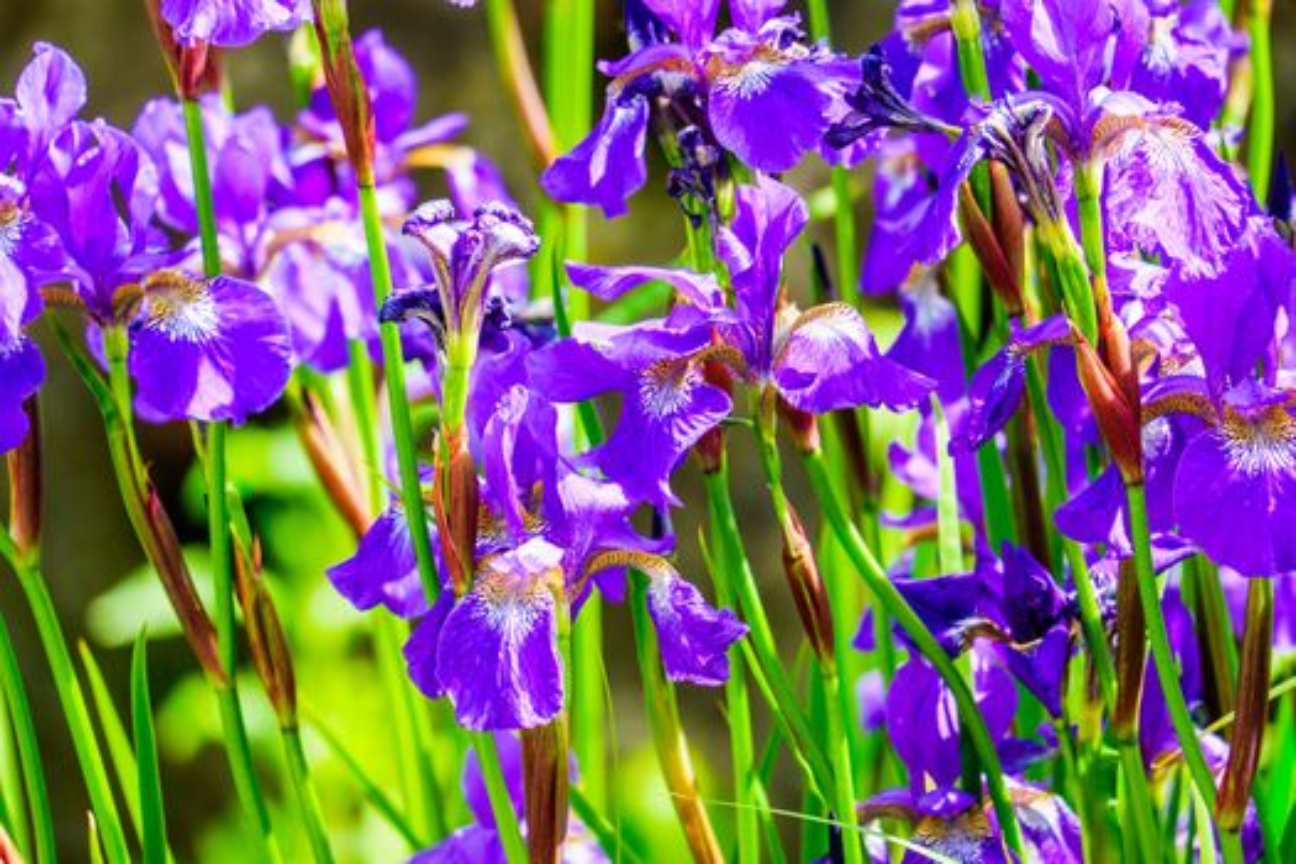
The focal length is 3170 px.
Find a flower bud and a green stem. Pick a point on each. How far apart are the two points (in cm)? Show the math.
Flower bud: at (1247, 707), depth ≈ 68.9 cm
Green stem: at (401, 398), depth ≈ 69.4 cm
Difference across the image ≈ 19.6 cm
Depth difference = 69.4 - 68.9 = 0.5 cm
Distance = √(difference across the image² + depth difference²) = √(19.6² + 0.5²) = 19.6 cm
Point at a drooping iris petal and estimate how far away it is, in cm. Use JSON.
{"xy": [645, 398], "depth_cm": 69.4}
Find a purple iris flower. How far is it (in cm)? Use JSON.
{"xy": [544, 573], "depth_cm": 66.8}
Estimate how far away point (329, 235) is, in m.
0.945
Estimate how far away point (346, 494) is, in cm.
88.4
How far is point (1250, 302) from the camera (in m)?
0.684
